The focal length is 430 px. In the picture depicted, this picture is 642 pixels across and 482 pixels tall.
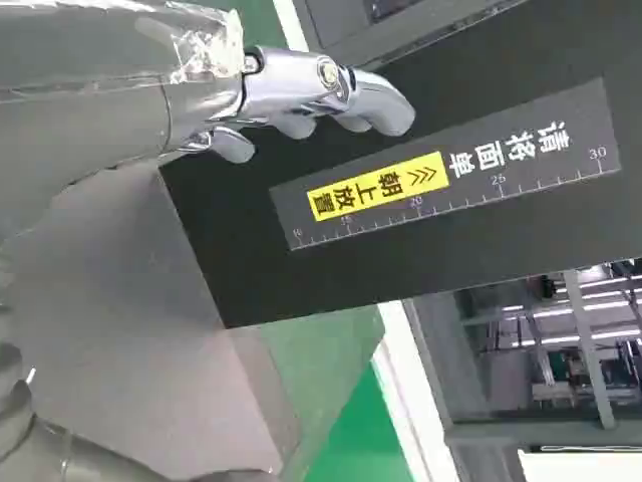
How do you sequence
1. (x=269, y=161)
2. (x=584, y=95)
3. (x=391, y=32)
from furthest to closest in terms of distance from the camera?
1. (x=391, y=32)
2. (x=269, y=161)
3. (x=584, y=95)

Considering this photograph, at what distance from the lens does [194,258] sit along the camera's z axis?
35.9 cm

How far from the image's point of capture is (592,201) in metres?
0.235

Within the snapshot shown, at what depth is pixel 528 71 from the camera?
228mm

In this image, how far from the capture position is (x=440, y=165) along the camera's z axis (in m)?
0.260

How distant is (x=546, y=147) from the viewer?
0.235 m

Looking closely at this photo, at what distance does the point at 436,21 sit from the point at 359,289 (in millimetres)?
2304

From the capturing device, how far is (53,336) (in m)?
0.242

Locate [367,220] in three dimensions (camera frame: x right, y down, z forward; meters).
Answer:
(0.031, -0.014, 0.288)

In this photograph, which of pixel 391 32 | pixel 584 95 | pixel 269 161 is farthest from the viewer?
pixel 391 32

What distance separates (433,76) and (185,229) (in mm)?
225

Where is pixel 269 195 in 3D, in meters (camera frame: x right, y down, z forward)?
(-0.038, -0.033, 0.313)

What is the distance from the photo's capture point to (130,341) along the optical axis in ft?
0.943

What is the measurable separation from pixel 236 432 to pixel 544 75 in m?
0.336

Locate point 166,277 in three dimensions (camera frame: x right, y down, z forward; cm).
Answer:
(-12.0, 2.8, 32.9)

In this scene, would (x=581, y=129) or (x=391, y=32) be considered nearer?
(x=581, y=129)

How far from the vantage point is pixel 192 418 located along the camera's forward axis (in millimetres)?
317

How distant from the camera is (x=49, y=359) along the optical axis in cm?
23.8

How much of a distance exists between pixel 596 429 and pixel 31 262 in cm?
297.1

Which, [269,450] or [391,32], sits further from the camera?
[391,32]

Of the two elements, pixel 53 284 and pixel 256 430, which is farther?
pixel 256 430

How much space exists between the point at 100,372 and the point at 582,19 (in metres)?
0.331

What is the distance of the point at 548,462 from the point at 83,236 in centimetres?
275.4
